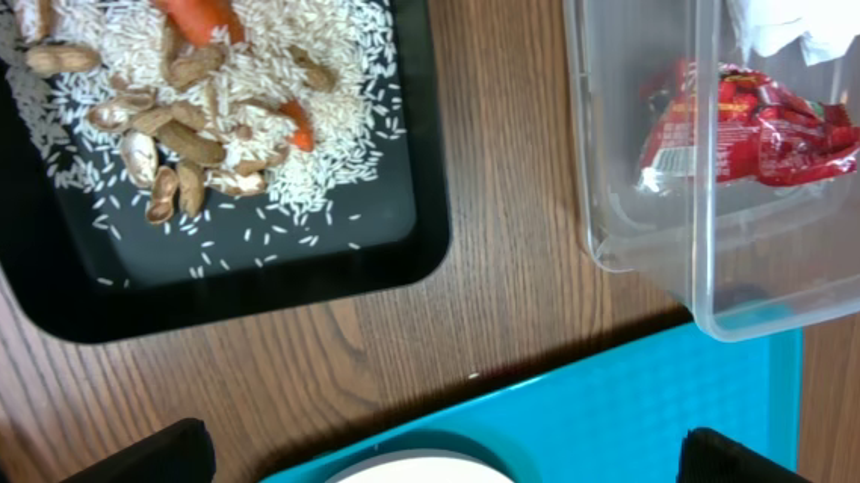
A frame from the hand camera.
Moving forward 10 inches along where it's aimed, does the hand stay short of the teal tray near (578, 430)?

no

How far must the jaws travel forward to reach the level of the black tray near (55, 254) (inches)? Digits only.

5.3

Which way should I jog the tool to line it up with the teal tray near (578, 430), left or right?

right

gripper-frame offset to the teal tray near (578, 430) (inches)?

right 3.6; down 7.1; forward 7.6

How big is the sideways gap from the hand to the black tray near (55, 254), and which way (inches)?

left 7.1

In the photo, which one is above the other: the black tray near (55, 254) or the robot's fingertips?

the black tray near (55, 254)

